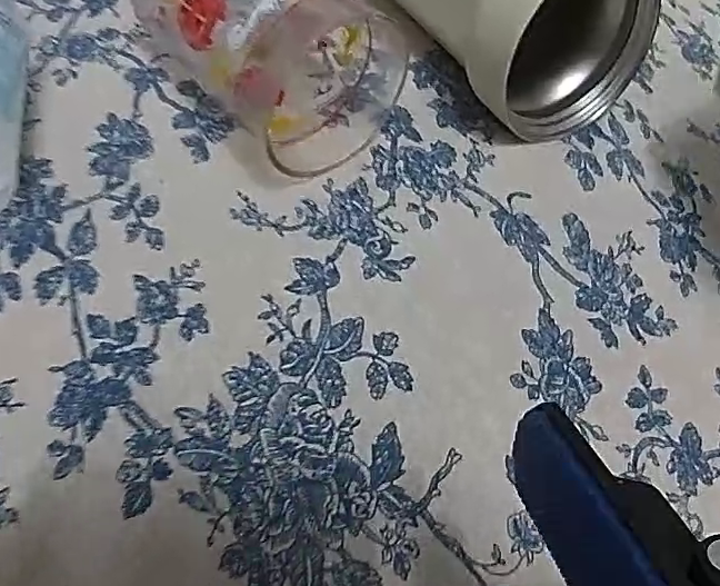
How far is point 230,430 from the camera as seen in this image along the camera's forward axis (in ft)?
0.63

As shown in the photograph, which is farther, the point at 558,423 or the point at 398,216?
the point at 398,216

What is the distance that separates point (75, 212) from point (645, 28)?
24.5cm

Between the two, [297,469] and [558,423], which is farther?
[297,469]

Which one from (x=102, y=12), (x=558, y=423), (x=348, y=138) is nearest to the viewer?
(x=558, y=423)

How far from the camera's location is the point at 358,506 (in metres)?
0.19

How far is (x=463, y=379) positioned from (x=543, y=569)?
0.07m

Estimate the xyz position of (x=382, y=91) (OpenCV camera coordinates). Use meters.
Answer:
(0.011, -0.082, 0.274)

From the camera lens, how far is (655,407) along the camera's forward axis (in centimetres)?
21.9

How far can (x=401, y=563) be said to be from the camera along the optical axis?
7.02 inches

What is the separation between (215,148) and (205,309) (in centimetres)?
7.2

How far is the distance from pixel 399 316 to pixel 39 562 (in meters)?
0.13

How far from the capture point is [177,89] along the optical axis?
0.869 ft

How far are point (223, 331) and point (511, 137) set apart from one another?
0.484ft

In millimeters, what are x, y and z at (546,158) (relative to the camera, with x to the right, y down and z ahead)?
(79, -54, 275)

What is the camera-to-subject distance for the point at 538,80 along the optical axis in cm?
28.7

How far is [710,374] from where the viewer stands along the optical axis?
23.0 cm

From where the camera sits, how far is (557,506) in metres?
0.11

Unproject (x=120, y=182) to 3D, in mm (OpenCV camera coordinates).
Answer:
(-86, -39, 233)

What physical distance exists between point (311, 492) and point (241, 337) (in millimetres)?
53

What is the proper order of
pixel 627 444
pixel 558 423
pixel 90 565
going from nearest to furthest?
pixel 558 423
pixel 90 565
pixel 627 444

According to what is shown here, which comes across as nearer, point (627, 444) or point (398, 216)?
point (627, 444)

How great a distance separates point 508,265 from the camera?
24.2cm
